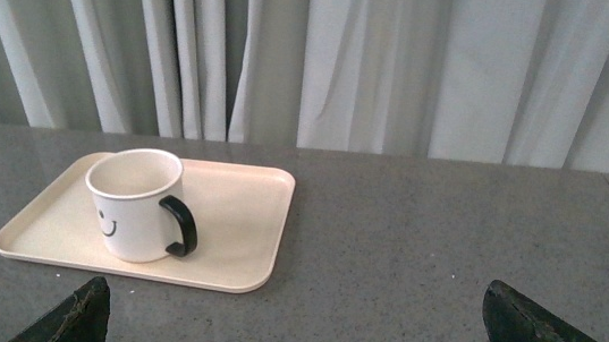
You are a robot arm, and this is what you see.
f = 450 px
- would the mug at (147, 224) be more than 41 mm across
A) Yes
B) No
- A
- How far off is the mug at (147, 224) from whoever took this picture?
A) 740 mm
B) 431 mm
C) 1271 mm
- B
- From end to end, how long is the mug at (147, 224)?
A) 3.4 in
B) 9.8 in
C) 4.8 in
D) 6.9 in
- C
